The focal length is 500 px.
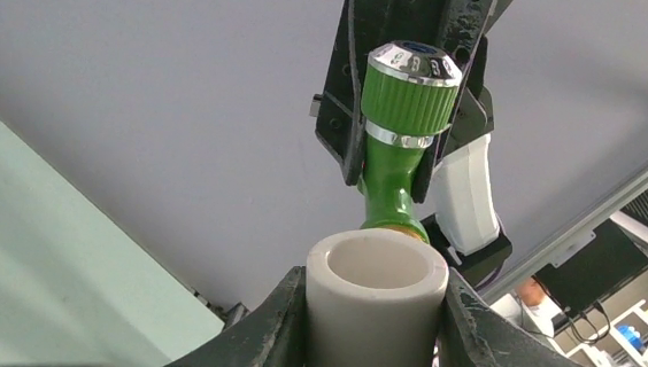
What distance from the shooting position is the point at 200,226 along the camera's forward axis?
3.070 feet

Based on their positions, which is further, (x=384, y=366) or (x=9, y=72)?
(x=9, y=72)

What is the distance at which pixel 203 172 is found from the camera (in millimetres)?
911

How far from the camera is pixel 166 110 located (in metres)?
0.89

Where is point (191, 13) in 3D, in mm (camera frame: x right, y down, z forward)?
(-209, -273, 845)

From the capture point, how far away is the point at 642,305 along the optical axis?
13.873ft

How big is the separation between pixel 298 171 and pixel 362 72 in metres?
0.66

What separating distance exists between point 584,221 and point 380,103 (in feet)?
2.69

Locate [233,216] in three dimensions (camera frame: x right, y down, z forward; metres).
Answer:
(-0.161, 0.061, 0.928)

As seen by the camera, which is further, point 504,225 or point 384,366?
point 504,225

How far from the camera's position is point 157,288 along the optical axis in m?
0.82

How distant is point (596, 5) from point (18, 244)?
928 millimetres

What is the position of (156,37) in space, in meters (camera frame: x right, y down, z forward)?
(-0.267, -0.236, 0.856)

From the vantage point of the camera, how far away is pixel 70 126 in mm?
899

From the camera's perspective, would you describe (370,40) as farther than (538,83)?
No

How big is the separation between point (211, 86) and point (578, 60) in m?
0.63

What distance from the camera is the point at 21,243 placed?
2.199ft

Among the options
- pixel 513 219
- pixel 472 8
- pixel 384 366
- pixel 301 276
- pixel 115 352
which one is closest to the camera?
pixel 384 366

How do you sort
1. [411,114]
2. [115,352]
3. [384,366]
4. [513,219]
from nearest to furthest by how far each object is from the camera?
[384,366] < [411,114] < [115,352] < [513,219]

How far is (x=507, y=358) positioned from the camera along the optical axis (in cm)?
7.5

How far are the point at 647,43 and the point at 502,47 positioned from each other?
10.12 inches

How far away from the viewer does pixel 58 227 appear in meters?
0.74

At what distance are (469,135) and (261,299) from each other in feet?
2.25
